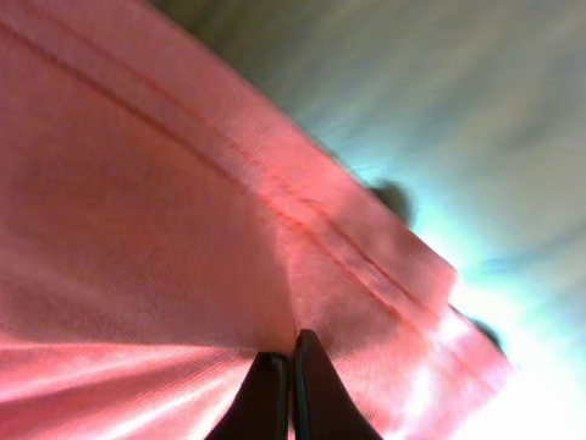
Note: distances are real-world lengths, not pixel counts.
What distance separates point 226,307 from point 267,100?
0.056 metres

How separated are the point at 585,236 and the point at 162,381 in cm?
13.4

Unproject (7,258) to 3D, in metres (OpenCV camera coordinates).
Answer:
(-0.069, 0.009, 0.094)

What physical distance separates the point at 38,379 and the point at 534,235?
14.9cm

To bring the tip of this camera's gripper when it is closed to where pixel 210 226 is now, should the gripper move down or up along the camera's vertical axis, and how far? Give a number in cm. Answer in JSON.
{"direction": "up", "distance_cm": 3.3}

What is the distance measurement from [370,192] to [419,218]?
0.017 meters

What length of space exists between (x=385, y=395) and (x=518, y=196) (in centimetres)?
7.8

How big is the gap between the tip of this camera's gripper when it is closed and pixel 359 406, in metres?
0.056

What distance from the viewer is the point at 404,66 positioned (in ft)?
0.293

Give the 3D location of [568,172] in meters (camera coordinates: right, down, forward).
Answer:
(0.076, -0.013, 0.109)

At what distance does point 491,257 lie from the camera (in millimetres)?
119

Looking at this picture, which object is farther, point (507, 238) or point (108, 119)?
point (507, 238)

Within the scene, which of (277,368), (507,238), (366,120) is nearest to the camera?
(277,368)

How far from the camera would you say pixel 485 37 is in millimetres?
89

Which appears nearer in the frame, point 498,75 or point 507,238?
point 498,75

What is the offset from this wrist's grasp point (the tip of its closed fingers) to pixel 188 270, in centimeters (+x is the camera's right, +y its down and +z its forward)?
(-2.6, -2.1, 0.9)

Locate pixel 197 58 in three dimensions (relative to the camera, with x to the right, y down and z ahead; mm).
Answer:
(-21, -35, 86)

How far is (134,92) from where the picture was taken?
0.290ft

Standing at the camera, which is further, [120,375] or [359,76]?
[120,375]

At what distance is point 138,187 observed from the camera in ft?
0.313

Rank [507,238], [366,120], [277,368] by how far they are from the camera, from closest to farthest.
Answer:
[277,368], [366,120], [507,238]

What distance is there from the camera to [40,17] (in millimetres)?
80

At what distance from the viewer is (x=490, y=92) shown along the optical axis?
0.313ft

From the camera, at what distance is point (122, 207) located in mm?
96

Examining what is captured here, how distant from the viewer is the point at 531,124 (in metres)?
0.101

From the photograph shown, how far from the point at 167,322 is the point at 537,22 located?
11.6 cm

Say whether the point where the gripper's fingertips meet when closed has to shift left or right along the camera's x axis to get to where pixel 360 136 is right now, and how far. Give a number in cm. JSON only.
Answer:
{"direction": "right", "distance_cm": 1.8}
